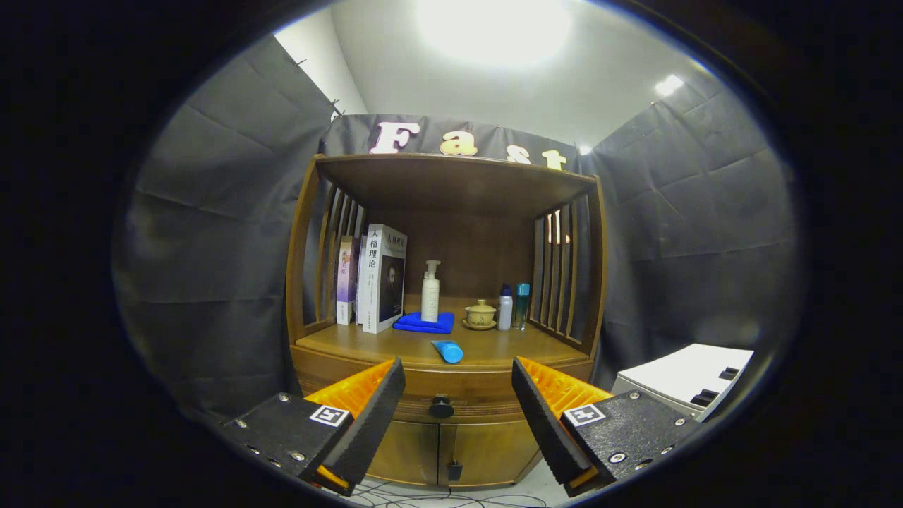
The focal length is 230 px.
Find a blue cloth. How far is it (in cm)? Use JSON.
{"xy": [409, 322], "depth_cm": 52.7}
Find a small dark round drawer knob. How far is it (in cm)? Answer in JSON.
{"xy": [440, 410], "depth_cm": 27.5}
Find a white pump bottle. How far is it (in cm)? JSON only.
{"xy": [431, 283], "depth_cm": 58.6}
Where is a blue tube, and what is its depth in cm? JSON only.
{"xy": [446, 348], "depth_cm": 34.4}
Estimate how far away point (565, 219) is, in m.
0.500
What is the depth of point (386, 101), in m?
1.534
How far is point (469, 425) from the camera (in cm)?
30.5
